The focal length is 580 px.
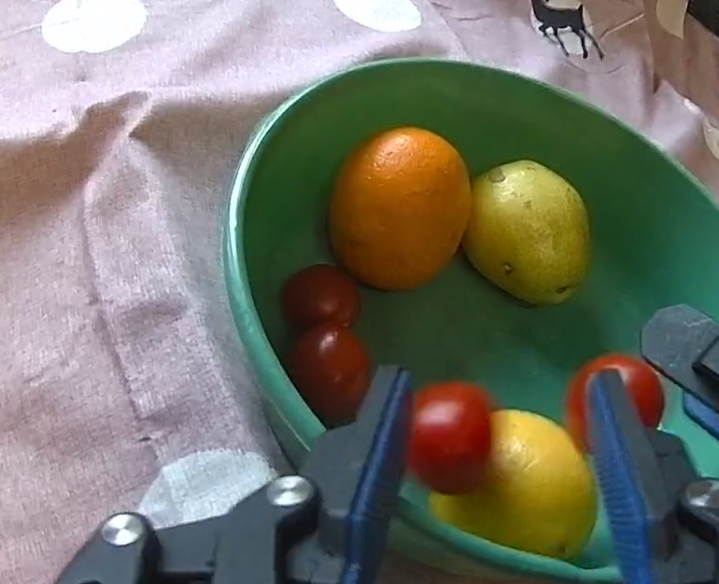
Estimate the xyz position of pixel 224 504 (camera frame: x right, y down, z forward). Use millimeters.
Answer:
(-39, 58, 148)

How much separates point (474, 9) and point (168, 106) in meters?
0.31

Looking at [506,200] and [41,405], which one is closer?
[41,405]

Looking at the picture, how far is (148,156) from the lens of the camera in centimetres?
20.8

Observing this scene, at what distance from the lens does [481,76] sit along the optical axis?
223 mm

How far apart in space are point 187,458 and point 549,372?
0.15 meters

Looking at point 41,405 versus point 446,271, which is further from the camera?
point 446,271

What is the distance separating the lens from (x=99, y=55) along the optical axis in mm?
274

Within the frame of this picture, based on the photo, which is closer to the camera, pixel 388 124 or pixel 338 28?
pixel 388 124

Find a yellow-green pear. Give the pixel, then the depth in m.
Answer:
(528,230), 0.221 m

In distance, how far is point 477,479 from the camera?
0.14 metres

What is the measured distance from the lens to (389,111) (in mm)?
214

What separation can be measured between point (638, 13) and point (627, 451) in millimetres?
525

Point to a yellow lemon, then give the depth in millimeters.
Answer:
(522, 485), 144 millimeters

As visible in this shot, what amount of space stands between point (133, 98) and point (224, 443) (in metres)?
0.15

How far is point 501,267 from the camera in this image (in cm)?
23.0

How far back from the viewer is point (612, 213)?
0.24 meters

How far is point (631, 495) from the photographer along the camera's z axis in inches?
2.99

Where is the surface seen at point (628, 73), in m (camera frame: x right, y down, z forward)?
(0.240, -0.202, 0.454)

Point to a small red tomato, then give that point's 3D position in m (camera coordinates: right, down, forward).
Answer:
(447, 436), at (0.021, 0.036, 0.139)

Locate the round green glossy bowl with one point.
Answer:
(692, 226)
